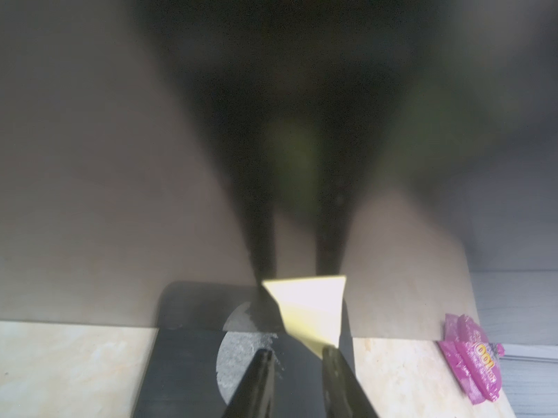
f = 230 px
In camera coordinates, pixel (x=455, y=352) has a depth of 15.5 inches.
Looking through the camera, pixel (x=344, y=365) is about 3.0 inches away.
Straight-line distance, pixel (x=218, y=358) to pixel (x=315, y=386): 4.8 inches.
